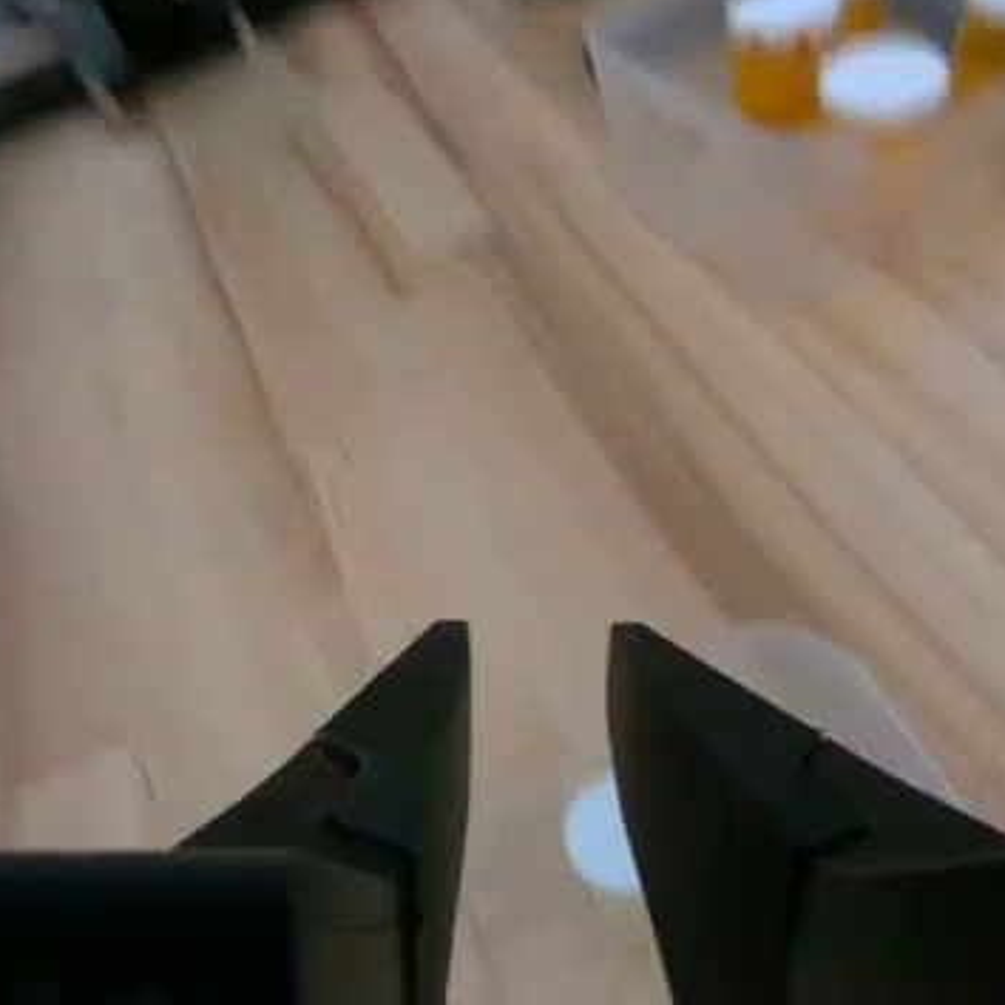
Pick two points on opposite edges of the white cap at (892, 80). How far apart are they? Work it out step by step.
Actual span: about 4.5 cm
Edges: (821, 80), (949, 80)
Span in the image = 949 - 821 = 128 px
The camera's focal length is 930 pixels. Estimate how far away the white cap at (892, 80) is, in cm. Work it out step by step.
Depth = focal length * actual span / span in the image = 930 * 4.5 / 128 = 32.7 cm
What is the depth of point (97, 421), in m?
0.430
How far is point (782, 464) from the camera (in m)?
0.335
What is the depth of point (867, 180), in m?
0.338
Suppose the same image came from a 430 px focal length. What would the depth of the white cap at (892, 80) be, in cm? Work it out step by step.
Depth = focal length * actual span / span in the image = 430 * 4.5 / 128 = 15.1 cm
